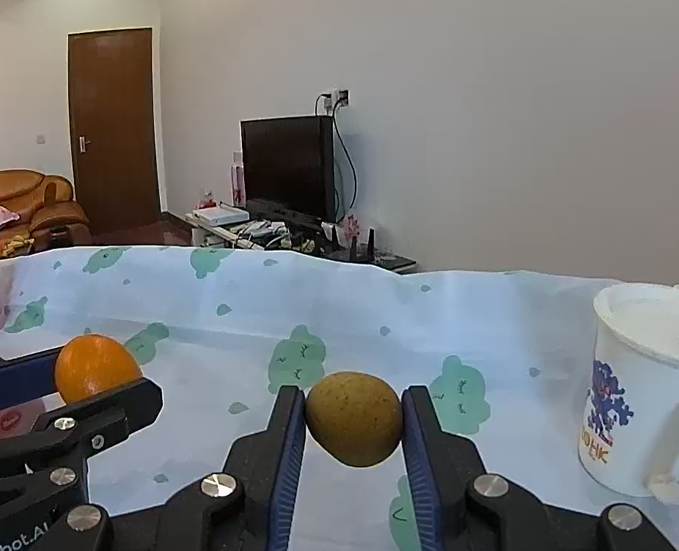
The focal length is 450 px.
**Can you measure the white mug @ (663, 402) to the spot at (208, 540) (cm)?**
approx. 20.1 cm

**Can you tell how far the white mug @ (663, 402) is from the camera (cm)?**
approx. 16.4 cm

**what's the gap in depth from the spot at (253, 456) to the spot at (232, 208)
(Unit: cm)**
approx. 235.9 cm

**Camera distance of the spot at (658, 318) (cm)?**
approx. 19.7 cm

